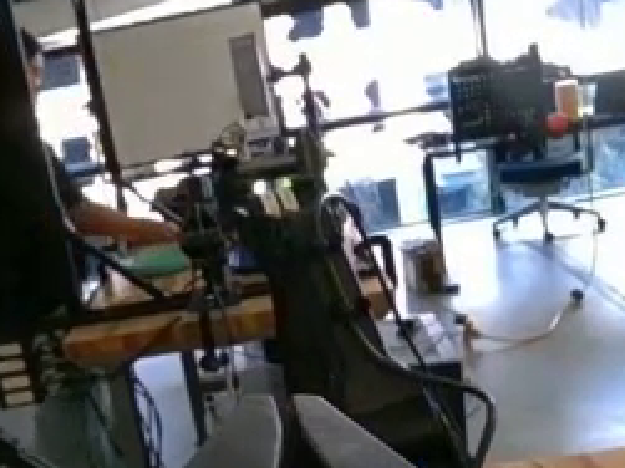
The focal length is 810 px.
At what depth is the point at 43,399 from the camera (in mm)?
1937

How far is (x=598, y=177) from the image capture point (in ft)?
17.90

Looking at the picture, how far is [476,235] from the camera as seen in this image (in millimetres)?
5585

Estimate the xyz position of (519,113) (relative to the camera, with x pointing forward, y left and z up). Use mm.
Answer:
(4820, -1147, 669)

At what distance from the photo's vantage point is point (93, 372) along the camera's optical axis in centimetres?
189.6

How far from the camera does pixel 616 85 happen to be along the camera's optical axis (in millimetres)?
5109

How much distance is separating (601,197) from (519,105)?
107.9 centimetres

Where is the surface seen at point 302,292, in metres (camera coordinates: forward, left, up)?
(0.652, 0.009, -0.047)

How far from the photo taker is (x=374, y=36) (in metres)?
5.20

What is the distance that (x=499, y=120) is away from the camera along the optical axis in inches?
190.05

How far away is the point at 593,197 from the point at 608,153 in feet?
0.97

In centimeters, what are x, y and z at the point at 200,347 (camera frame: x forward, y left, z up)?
(190.0, 26.8, -26.9)

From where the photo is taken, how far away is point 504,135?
4.85 m

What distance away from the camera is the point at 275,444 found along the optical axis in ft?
0.29
